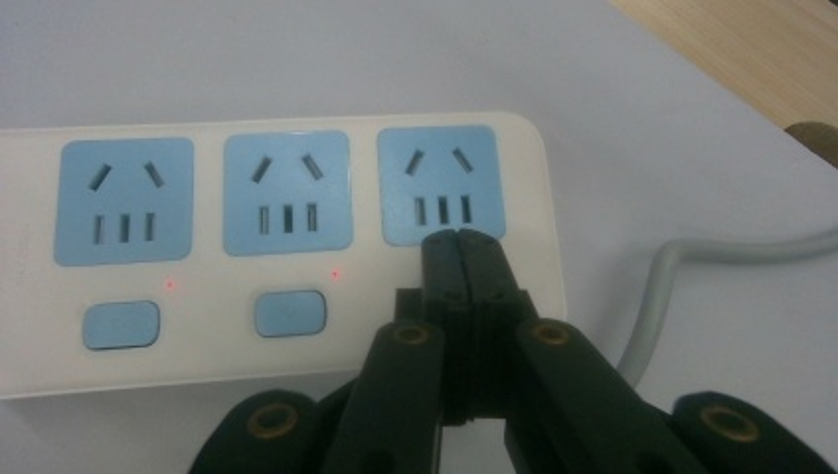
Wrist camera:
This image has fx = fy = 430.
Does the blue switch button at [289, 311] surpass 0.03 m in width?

Nope.

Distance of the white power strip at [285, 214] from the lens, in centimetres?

11.5 cm.

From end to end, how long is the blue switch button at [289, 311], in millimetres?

18 mm.

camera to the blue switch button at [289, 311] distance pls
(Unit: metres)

0.111 m.

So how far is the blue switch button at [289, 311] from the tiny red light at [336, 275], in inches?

0.6 in.

